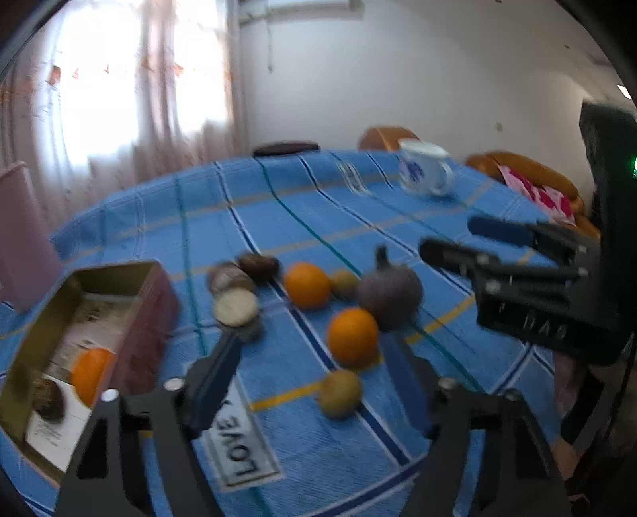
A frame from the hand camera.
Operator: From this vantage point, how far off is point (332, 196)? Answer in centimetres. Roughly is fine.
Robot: 40 centimetres
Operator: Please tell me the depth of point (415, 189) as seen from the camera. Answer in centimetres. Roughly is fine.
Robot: 42 centimetres
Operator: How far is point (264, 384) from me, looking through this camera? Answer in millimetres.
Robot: 144 millimetres
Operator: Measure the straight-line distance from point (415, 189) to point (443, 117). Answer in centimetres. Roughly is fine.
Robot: 243 centimetres
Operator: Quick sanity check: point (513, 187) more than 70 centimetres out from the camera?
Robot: yes
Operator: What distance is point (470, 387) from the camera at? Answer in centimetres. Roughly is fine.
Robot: 13 centimetres
